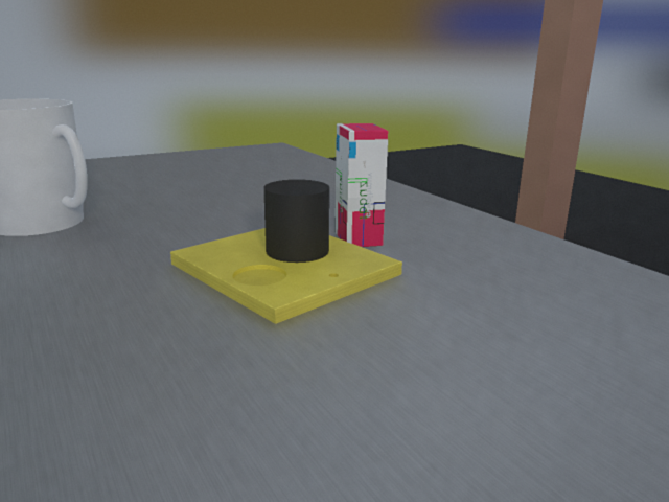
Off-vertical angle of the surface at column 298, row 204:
0 deg
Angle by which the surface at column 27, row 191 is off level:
87 deg
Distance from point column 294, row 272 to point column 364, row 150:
13.1cm
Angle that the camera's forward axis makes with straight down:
70 deg
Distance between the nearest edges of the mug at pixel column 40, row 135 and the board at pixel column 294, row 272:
13.0cm
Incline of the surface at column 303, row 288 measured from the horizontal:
0 deg
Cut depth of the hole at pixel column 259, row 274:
0.4cm
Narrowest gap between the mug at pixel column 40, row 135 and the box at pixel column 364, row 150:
23.4cm
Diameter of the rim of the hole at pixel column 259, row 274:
4.1cm
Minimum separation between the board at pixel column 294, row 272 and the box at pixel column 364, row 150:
0.9cm
